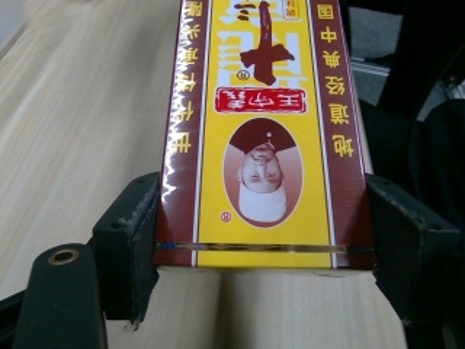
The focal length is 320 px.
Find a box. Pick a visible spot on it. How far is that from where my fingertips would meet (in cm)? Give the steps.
Where the fingertips would meet: at (257, 195), depth ≈ 11.4 cm
Box: at (263, 199), depth ≈ 7.9 cm
Forward = object depth - fingertip depth = 7.9 - 11.4 = -3.5 cm
Right of the fingertips ≈ -0.1 cm
Down from the fingertips ≈ -0.1 cm
Straight-line distance = √(forward² + right² + down²) = √((-3.5)² + (-0.1)² + (-0.1)²) = 3.5 cm
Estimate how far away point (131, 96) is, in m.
0.215
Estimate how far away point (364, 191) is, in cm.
8.0
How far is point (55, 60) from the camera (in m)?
0.226
